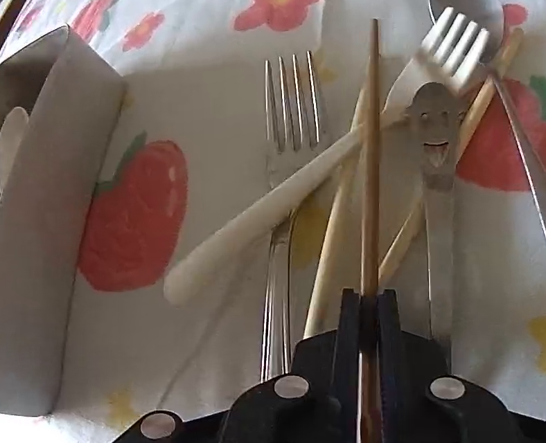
Prompt: Estimate the distance from the camera to the metal fork near (292, 106).
Response: approx. 0.18 m

Prompt: Estimate the distance from the camera to the face-stamped spoon handle near (436, 148).
Response: approx. 0.13 m

Prompt: Estimate the distance from the camera to the cream plastic fork near (301, 183).
Response: approx. 0.15 m

Prompt: Estimate the distance from the camera to the metal spoon near (509, 93).
Response: approx. 0.14 m

Prompt: Estimate the distance from the camera to the spot at (204, 157).
Response: approx. 0.19 m

